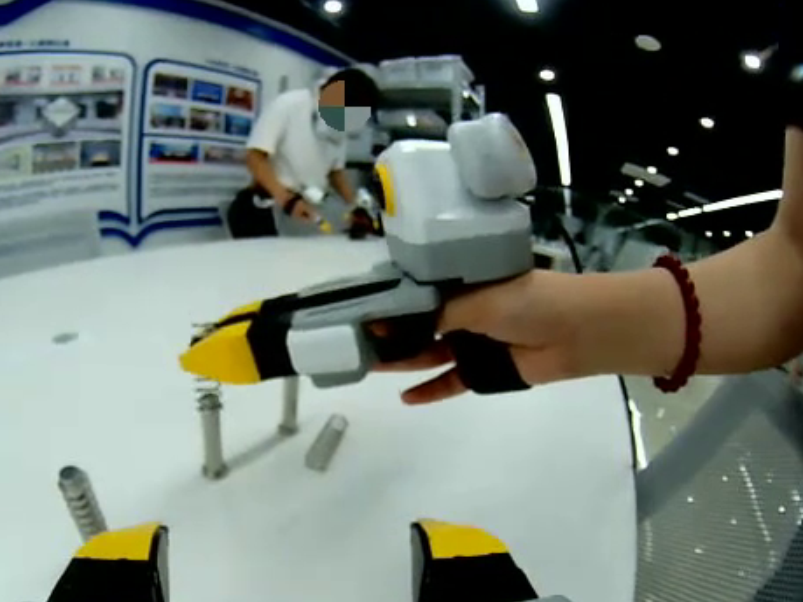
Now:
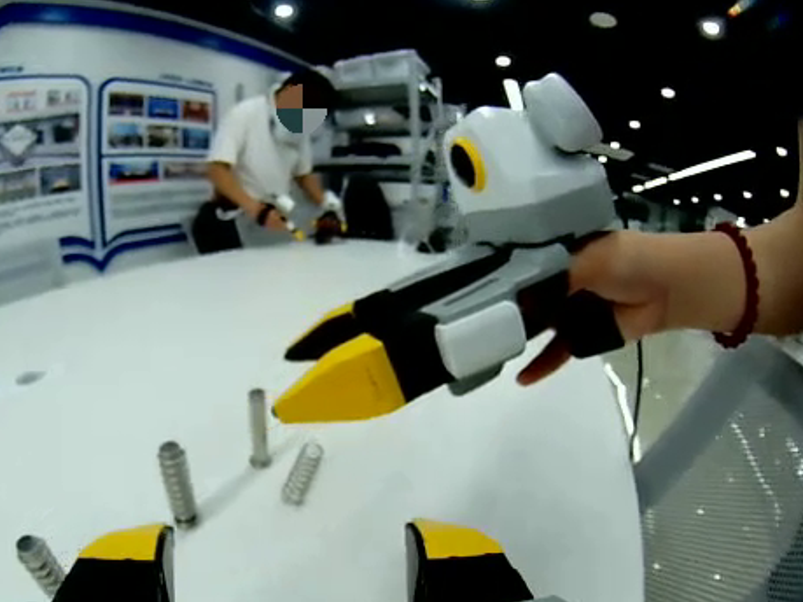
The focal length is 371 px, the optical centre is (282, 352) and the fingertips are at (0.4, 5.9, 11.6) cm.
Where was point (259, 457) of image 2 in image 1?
[288, 425]
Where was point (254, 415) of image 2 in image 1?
[287, 386]
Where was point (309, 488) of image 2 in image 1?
[332, 456]
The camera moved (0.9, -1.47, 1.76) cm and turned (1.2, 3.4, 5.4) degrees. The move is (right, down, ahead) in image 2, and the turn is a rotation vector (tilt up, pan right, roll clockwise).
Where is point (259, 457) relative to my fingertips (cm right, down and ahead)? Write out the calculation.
Same point in image 1: (288, 425)
Lens distortion: too large to triangulate
Depth by eye ≈ 25.1 cm
Right of the camera ≈ -1.6 cm
Down from the camera ≈ 7.3 cm
Offset = (right, down, depth) - fingertips = (-1.6, 7.3, 25.1) - (0.4, 5.9, 11.6) = (-2.0, 1.4, 13.5) cm
Between the fingers? no
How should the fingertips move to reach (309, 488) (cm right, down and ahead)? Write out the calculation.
Same point in image 1: (332, 456)
Lens distortion: too large to triangulate
Depth by eye ≈ 23.1 cm
Right of the camera ≈ 1.7 cm
Down from the camera ≈ 8.9 cm
Offset = (right, down, depth) - fingertips = (1.7, 8.9, 23.1) - (0.4, 5.9, 11.6) = (1.3, 3.0, 11.5) cm
Between the fingers? no
